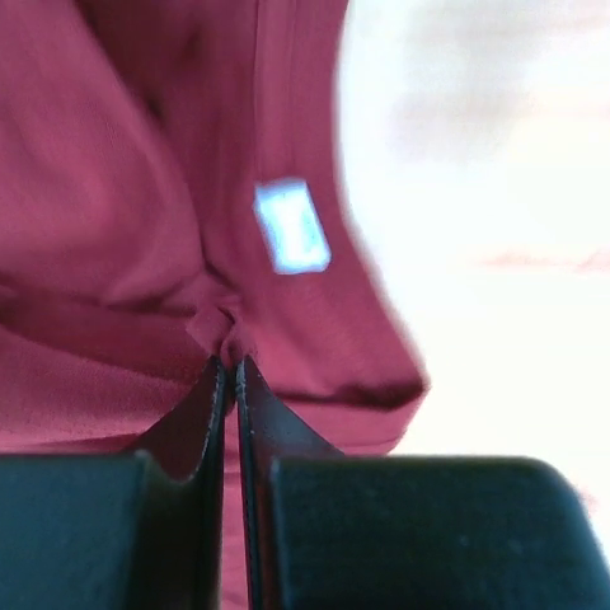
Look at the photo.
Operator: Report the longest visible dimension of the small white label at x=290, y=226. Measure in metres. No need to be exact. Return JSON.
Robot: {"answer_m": 0.03}
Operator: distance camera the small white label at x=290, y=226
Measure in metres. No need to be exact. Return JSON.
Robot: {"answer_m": 0.17}
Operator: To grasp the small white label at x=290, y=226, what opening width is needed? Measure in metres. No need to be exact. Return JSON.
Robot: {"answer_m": 0.02}
